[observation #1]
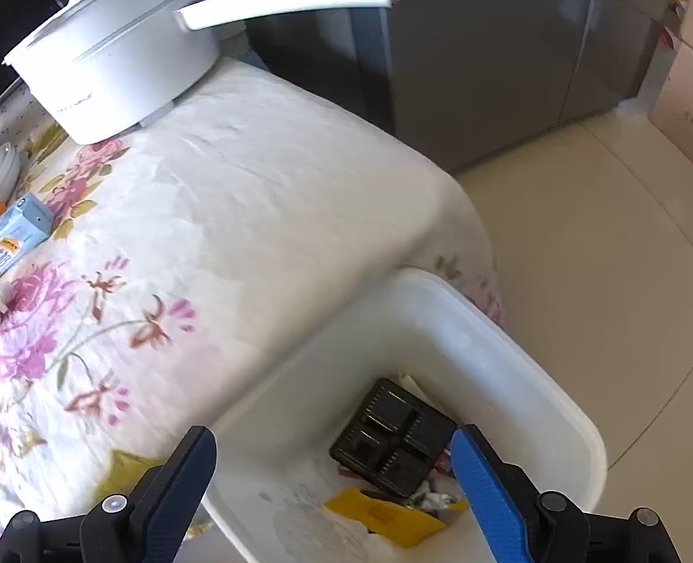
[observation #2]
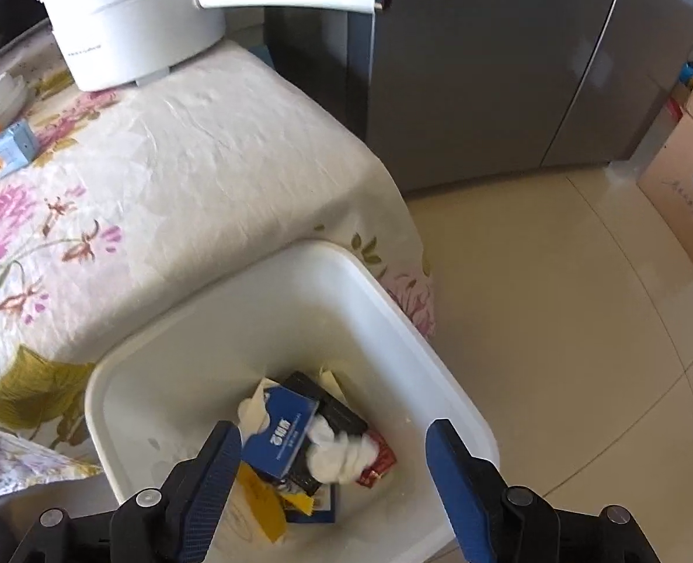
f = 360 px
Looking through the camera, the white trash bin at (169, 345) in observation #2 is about 9.1 in away.
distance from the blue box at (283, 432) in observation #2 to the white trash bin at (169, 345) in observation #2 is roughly 6.2 in
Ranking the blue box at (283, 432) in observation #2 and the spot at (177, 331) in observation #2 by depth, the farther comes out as the blue box at (283, 432) in observation #2.
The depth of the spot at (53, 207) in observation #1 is 11.7 in.
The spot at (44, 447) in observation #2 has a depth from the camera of 7.9 in.
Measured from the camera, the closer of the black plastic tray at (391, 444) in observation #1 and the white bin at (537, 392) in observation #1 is the white bin.
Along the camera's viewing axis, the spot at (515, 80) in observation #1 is 17.4 in out.
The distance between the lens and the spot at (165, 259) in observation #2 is 7.5 in.
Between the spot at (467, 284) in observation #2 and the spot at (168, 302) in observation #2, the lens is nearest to the spot at (168, 302) in observation #2.
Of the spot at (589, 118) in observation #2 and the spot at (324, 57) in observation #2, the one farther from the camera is the spot at (589, 118) in observation #2.
